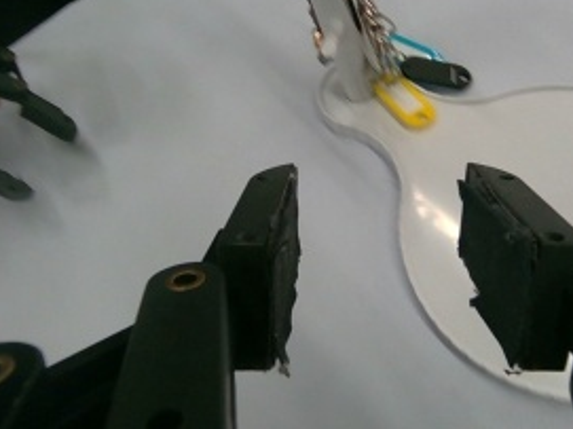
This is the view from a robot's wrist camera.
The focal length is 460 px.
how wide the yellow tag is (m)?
0.023 meters
